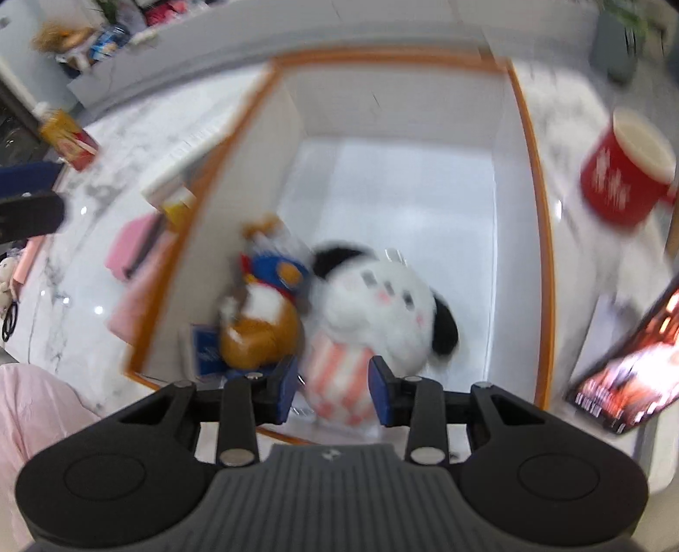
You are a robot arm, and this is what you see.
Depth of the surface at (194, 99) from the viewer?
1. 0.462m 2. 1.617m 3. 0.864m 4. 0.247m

1

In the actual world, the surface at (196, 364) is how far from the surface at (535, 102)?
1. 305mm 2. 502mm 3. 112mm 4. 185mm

2

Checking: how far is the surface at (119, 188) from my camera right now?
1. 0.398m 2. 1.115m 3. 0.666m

1

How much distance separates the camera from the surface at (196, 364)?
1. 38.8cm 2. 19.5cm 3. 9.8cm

2

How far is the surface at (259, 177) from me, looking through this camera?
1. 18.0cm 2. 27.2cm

2

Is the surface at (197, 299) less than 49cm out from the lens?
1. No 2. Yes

2

